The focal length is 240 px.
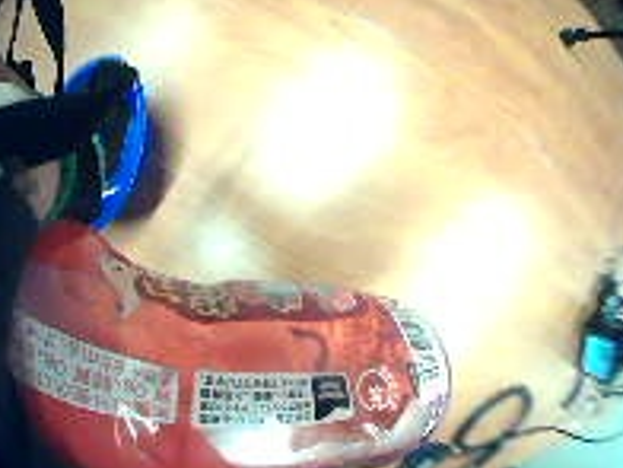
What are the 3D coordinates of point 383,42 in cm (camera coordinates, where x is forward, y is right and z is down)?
(19.1, 6.7, -19.5)

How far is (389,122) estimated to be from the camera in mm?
202

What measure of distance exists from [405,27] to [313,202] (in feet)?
0.713

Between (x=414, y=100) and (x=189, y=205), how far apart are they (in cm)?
24.0

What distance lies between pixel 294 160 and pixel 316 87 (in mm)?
74

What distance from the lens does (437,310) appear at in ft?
0.748

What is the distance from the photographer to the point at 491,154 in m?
0.203

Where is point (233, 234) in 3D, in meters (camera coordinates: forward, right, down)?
(0.217, -0.071, 0.001)

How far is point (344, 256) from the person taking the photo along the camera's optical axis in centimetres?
22.0

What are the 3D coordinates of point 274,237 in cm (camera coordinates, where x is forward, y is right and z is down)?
(21.8, -3.3, 0.3)

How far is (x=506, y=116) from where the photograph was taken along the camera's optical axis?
194mm

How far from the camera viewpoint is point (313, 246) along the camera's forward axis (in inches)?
8.61

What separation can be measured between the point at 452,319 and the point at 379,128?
0.218 m

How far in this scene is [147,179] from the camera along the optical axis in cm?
21.3

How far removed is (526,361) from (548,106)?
0.367 m

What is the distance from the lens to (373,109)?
201 millimetres

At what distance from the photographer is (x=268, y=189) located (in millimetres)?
211

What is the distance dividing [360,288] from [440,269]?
0.084m
